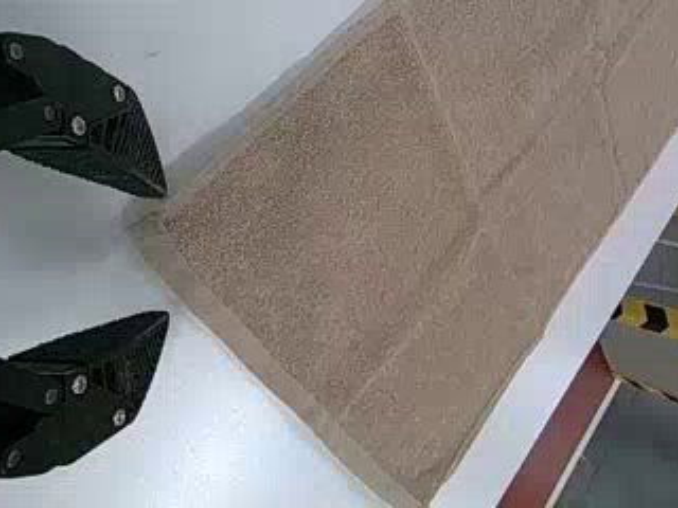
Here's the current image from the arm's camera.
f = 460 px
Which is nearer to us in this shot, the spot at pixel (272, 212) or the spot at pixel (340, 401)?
The spot at pixel (272, 212)

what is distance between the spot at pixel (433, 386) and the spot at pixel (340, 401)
9.1 cm

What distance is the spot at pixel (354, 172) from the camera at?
27.4 cm

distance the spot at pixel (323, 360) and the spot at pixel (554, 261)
26.0 cm

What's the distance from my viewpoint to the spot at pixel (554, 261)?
43.1 cm

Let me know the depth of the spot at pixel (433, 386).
35.8 cm

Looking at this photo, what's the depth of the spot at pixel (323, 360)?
28.9 cm

